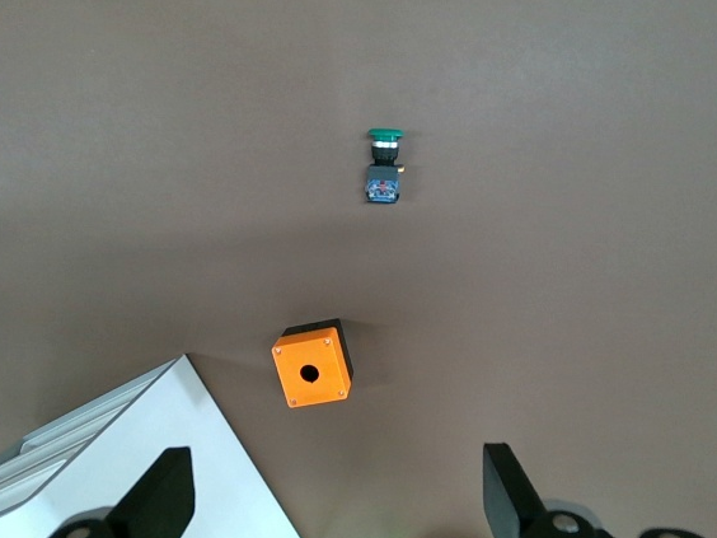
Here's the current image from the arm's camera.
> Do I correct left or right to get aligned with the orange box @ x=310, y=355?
For the orange box @ x=310, y=355, it's left.
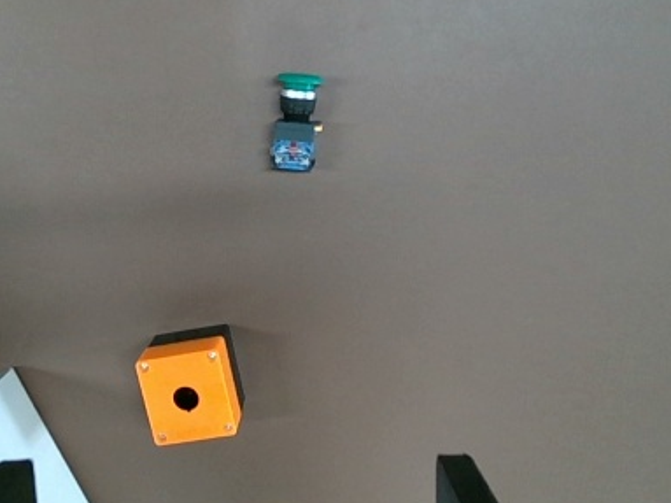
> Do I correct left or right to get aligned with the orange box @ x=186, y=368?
For the orange box @ x=186, y=368, it's left.
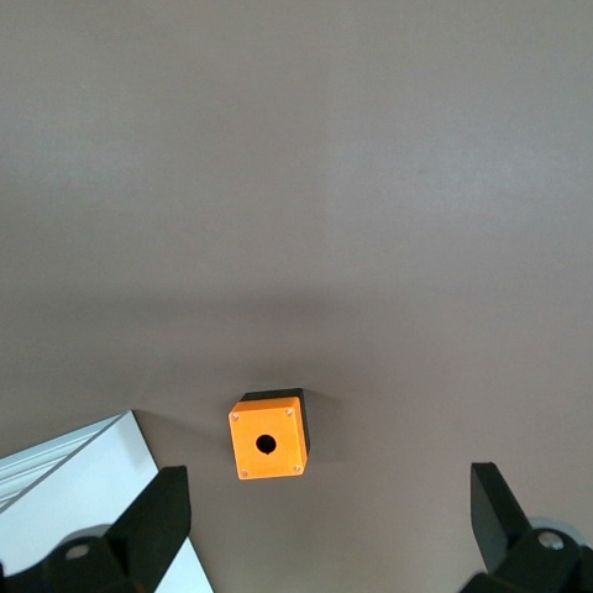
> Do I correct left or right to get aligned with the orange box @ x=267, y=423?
For the orange box @ x=267, y=423, it's left.
